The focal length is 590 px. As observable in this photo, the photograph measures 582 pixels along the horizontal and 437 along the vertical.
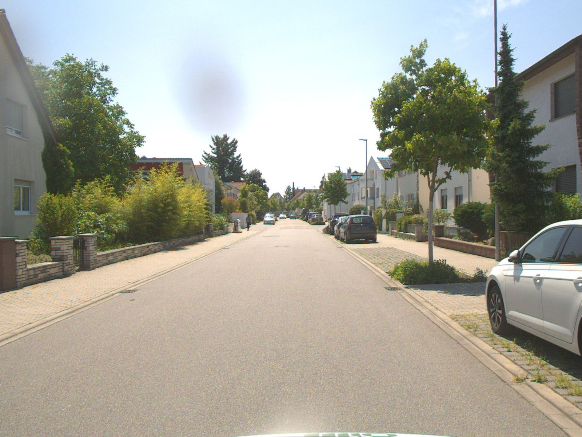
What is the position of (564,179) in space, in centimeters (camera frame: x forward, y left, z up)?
(2061, -980, 133)

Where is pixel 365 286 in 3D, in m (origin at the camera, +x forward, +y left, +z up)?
(12.29, -1.55, -1.36)

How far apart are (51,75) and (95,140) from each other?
3.99m

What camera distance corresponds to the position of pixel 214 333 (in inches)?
298

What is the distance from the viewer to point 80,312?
10.0 metres

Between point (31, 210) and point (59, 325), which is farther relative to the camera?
point (31, 210)

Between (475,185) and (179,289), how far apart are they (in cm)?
2293

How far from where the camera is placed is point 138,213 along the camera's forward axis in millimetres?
27597

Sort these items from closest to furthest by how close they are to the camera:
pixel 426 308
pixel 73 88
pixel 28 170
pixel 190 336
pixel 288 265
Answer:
pixel 190 336 < pixel 426 308 < pixel 288 265 < pixel 28 170 < pixel 73 88

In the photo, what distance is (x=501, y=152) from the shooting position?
16288 millimetres

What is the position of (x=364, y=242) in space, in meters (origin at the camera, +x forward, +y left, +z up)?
(29.98, -3.77, -1.17)

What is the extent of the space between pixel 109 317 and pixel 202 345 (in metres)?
2.89

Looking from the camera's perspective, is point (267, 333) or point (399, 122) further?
point (399, 122)

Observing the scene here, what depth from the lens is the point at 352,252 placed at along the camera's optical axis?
78.5 ft

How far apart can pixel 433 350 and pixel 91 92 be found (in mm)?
33576

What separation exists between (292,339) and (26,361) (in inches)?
117

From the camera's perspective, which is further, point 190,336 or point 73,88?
point 73,88

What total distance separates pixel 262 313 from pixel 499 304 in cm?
348

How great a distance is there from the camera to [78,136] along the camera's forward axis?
31.5 m

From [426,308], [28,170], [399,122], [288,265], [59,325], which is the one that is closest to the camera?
[59,325]

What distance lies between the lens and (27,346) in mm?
7315

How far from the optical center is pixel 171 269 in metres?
17.5

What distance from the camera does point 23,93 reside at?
922 inches
